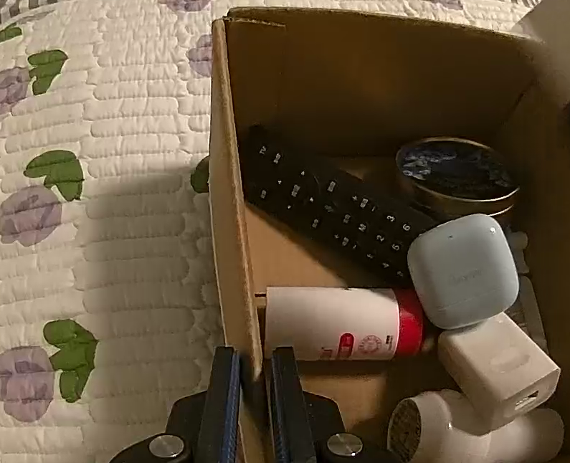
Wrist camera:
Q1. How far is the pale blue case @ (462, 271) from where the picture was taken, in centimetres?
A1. 18.4 cm.

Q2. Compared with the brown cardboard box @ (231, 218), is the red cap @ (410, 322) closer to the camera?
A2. no

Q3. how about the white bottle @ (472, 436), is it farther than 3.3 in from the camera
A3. yes

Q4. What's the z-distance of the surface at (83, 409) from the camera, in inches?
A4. About 7.9 in from the camera.

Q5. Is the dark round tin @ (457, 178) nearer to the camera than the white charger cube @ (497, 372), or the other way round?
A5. It's the white charger cube.

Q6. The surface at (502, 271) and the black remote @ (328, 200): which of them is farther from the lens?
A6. Looks like the black remote @ (328, 200).

